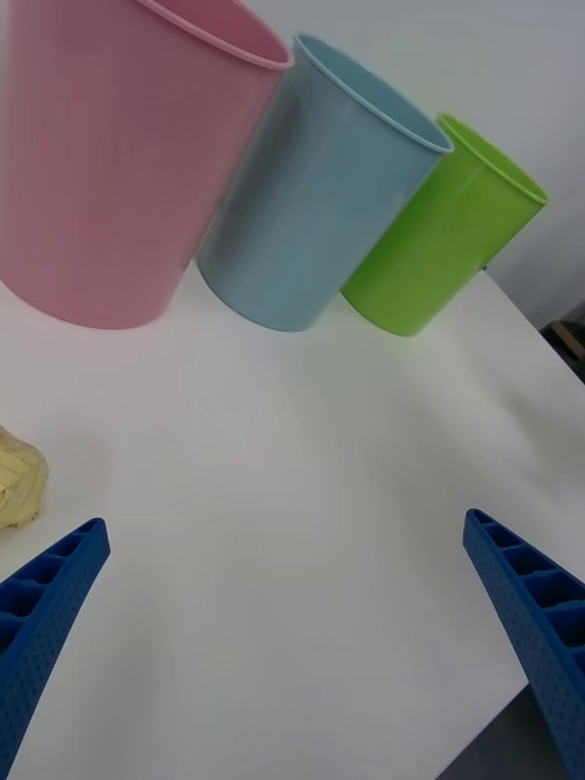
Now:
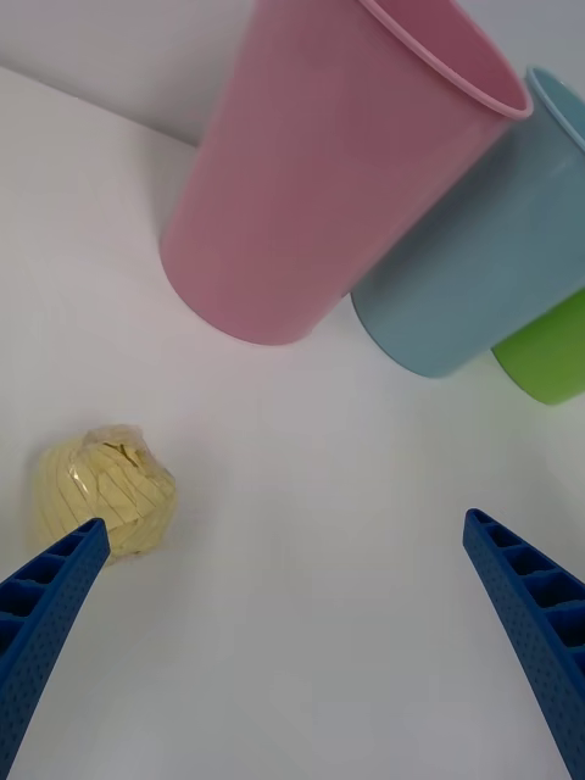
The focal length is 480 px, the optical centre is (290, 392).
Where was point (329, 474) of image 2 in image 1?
[207, 430]
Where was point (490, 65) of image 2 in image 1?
[258, 32]
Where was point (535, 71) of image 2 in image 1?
[301, 36]
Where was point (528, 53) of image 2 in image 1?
[306, 24]
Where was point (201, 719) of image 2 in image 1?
[120, 664]
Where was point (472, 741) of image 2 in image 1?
[381, 620]
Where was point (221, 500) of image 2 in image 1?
[101, 471]
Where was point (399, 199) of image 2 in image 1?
[199, 159]
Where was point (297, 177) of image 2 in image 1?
[98, 152]
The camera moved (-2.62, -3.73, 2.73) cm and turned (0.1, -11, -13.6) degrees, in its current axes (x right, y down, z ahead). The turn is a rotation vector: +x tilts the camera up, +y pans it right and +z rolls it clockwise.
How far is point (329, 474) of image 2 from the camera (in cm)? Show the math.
In image 1: (207, 430)
Lens distortion: small
Corrected for the turn = (207, 430) rotated by (-0.1, 11, 13.6) degrees = (293, 421)
Disparity in y = 421 - 474 = -53 px
Pixels from centre = 421 - 392 = 29 px
Depth = (focal length * move down - pixels from centre * move ahead) / disparity = (480 * (-3.73) - 29 * 2.73) / (-53) = (-1790.4 - 79.17) / (-53) = -1869.57 / (-53) = 35.3 cm
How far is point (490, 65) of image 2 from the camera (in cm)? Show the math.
In image 1: (258, 32)
Lens distortion: small
Corrected for the turn = (258, 32) rotated by (-0.1, 11, 13.6) degrees = (437, 39)
Disparity in x = 437 - 490 = -53 px
Pixels from centre = 437 - 290 = 147 px
Depth = (focal length * move right - pixels from centre * move ahead) / disparity = (480 * (-2.62) - 147 * 2.73) / (-53) = (-1257.6 - 401.31) / (-53) = -1658.91 / (-53) = 31.3 cm
